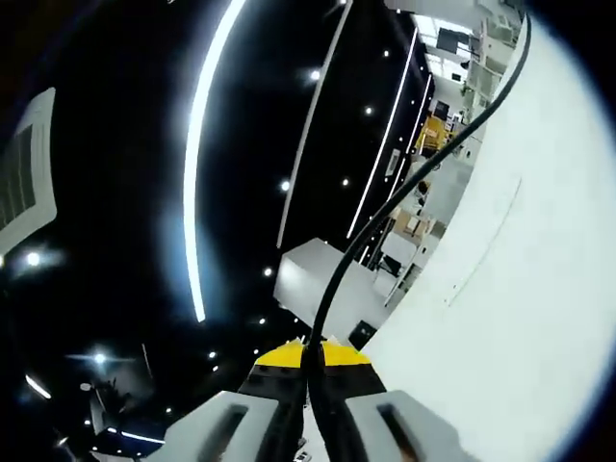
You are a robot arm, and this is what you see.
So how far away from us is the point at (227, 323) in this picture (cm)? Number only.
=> 339.7
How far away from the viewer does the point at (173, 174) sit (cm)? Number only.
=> 162.6
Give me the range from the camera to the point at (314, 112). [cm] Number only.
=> 223.4
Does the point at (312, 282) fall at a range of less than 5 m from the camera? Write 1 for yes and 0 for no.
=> 1
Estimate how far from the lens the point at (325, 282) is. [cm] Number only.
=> 298.3
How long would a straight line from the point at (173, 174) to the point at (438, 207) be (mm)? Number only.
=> 2337
